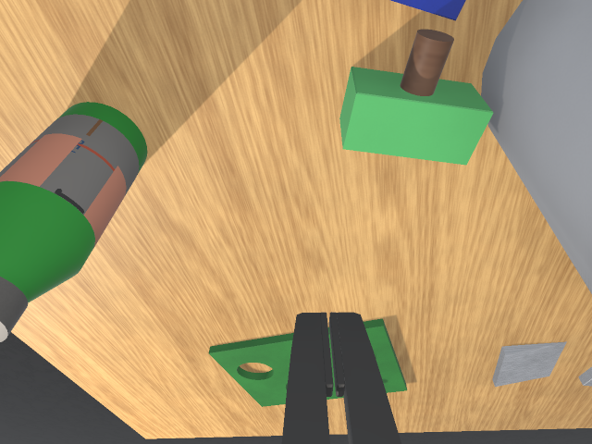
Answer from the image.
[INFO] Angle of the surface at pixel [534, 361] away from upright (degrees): 82 deg
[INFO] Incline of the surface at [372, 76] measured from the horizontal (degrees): 90 deg
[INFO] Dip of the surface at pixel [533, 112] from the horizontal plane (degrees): 90 deg
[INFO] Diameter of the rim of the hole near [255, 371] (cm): 3.9 centimetres
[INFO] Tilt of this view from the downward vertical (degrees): 42 deg
